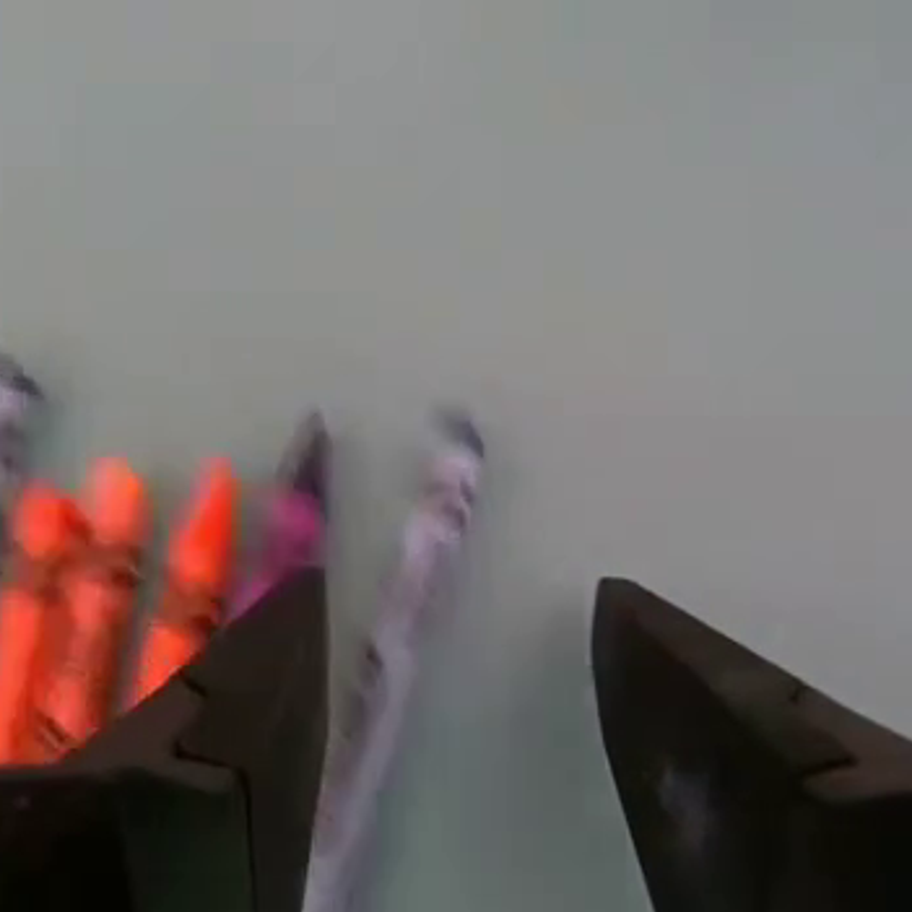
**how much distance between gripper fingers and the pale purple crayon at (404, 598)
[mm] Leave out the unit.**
13

